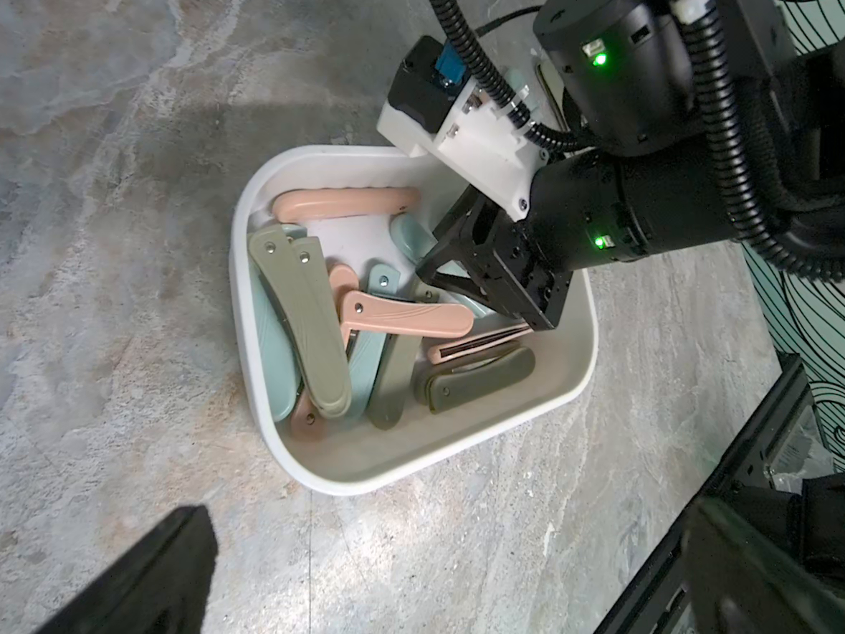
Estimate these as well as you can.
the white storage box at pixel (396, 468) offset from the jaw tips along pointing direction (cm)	12
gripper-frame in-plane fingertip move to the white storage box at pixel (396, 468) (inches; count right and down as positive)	[-1, 5]
